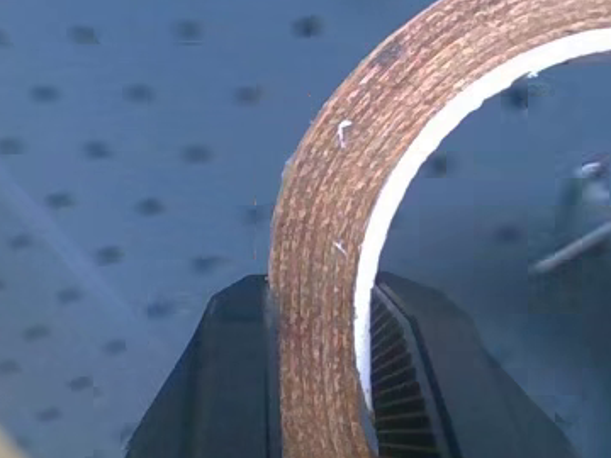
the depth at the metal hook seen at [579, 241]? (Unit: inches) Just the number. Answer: 5.4
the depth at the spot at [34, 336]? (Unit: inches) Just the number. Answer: 8.5
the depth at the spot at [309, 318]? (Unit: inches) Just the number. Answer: 3.7
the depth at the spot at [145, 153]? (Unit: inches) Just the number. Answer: 7.1
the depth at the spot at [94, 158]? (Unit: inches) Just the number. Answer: 7.3
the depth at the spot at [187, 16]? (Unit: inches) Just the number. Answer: 6.5
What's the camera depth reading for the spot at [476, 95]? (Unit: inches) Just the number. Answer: 3.6
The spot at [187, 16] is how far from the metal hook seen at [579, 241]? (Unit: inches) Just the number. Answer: 4.1
